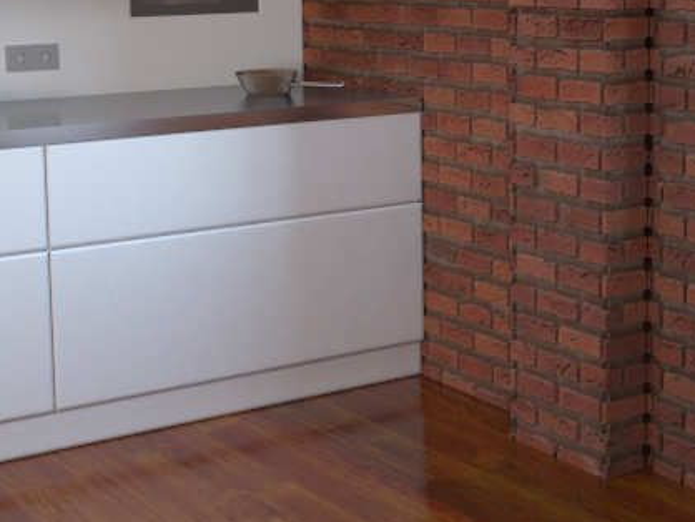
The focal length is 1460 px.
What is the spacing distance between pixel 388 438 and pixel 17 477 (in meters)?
0.97

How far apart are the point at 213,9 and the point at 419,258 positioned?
1.09 meters

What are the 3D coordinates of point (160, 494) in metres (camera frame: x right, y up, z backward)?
(-0.45, -0.56, -3.67)

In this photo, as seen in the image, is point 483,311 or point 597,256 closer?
point 597,256

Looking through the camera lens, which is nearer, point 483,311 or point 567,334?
point 567,334

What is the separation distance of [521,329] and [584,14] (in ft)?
2.87

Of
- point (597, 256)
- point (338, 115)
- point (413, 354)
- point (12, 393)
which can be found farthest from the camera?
point (413, 354)

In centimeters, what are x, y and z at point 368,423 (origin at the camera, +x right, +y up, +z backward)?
(6, -45, -415)

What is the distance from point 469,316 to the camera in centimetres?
432

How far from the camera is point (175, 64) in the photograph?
4.73 meters

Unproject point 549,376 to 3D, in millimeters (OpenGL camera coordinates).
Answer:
(526, -297, -3830)

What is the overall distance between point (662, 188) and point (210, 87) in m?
1.77

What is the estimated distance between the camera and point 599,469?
145 inches

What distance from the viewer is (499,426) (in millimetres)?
4087

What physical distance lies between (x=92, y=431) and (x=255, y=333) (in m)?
0.52

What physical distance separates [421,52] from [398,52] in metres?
0.13

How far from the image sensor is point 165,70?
4709mm

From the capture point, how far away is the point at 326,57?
4.84 m

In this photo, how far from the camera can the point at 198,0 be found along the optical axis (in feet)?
15.5

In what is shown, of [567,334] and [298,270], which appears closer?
[567,334]

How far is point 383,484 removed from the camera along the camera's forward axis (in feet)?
12.1

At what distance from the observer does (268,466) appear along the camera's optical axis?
12.6ft

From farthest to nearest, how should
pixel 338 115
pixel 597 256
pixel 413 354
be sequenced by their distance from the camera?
1. pixel 413 354
2. pixel 338 115
3. pixel 597 256
